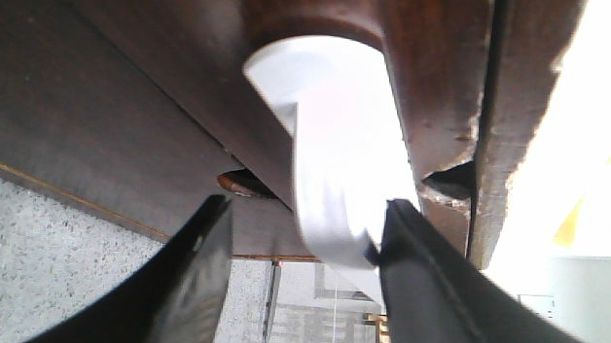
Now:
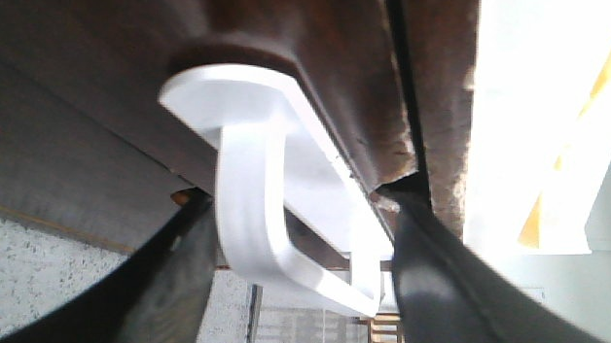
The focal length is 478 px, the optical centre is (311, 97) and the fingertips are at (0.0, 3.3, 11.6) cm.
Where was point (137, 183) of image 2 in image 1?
[188, 162]
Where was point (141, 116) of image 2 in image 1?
[213, 91]
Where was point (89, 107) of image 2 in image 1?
[163, 78]
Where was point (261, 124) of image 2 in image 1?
[335, 102]
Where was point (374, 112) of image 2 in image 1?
[450, 93]
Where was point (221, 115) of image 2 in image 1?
[299, 90]
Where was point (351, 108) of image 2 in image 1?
[427, 89]
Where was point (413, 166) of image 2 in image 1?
[471, 154]
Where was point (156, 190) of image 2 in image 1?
[204, 171]
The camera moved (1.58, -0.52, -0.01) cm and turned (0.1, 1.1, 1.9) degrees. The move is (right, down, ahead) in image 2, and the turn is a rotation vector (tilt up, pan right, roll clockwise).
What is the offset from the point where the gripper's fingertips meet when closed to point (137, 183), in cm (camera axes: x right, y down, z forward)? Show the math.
Match in image 1: (188, 162)
Lens distortion: small
Corrected for the turn = (188, 162) rotated by (-0.1, -1.1, -1.9) degrees = (180, 167)
Shift in x = 180 - 137 = 43 px
Pixels from centre = 180 - 311 = -131 px
Depth = (focal length * move right - pixels from centre * move ahead) / shift = (478 * 1.58 - (-131) * (-0.01)) / 43 = (755.24 - 1.31) / 43 = 753.93 / 43 = 17.5 cm
Right of the camera = (x - centre x) * depth / focal length = (137 - 311) * 17.5 / 478 = -6.4 cm
Down from the camera = (y - centre y) * depth / focal length = (183 - 97) * 17.5 / 478 = 3.1 cm
Offset = (right, down, depth) - fingertips = (-6.4, 3.1, 17.5) - (0.0, 3.3, 11.6) = (-6.4, -0.2, 5.9) cm
Is that point where the fingertips would close? no
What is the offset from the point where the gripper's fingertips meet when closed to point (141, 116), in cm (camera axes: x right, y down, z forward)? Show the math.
Match in image 1: (213, 91)
Lens distortion: small
Corrected for the turn = (213, 91) rotated by (-0.1, -1.1, -1.9) degrees = (203, 95)
Shift in x = 203 - 141 = 62 px
Pixels from centre = 203 - 311 = -108 px
Depth = (focal length * move right - pixels from centre * move ahead) / shift = (478 * 1.58 - (-108) * (-0.01)) / 62 = (755.24 - 1.08) / 62 = 754.16 / 62 = 12.2 cm
Right of the camera = (x - centre x) * depth / focal length = (141 - 311) * 12.2 / 478 = -4.3 cm
Down from the camera = (y - centre y) * depth / focal length = (116 - 97) * 12.2 / 478 = 0.5 cm
Offset = (right, down, depth) - fingertips = (-4.3, 0.5, 12.2) - (0.0, 3.3, 11.6) = (-4.3, -2.8, 0.6) cm
Is that point where the fingertips would close? no
